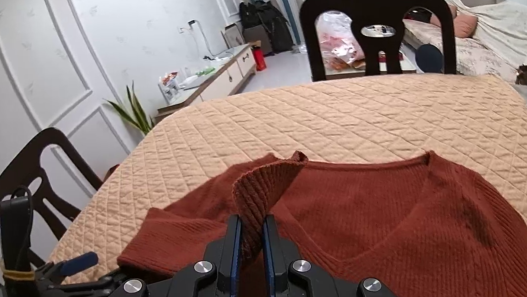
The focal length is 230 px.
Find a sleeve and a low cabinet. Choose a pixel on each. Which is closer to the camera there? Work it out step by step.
Sleeve: at (266, 193), depth ≈ 12.2 cm
Low cabinet: at (214, 78), depth ≈ 198.2 cm
Comparison: 12.2 < 198.2
Closer to the camera: sleeve
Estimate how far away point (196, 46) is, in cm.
226.9
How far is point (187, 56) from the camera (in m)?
2.158
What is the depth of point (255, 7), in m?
3.090
